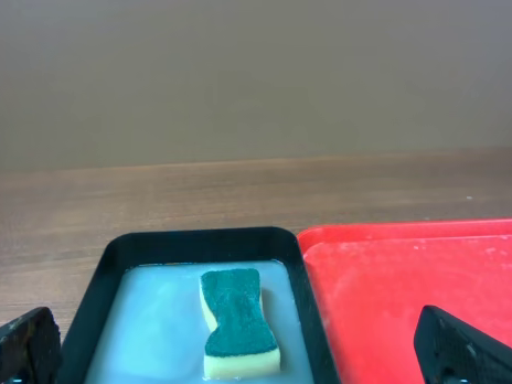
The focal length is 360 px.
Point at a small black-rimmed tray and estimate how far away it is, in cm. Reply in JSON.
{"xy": [138, 332], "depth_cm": 30.2}
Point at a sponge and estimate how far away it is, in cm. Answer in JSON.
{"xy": [243, 354], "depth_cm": 25.1}
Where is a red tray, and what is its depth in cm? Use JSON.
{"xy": [498, 269], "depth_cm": 35.7}
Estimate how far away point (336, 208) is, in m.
0.475
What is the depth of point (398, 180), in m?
0.539
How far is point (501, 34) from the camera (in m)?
0.544
